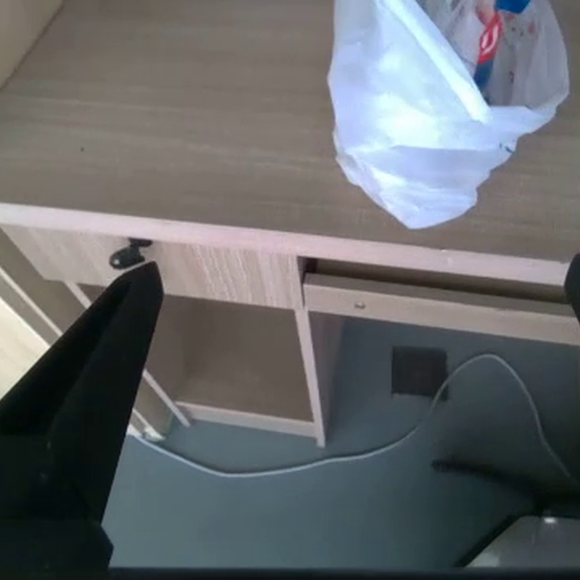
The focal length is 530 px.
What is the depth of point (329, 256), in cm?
41.9
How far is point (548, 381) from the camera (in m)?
1.075
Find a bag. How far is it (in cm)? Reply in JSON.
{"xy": [426, 139], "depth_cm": 33.1}
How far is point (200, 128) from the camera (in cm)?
47.1
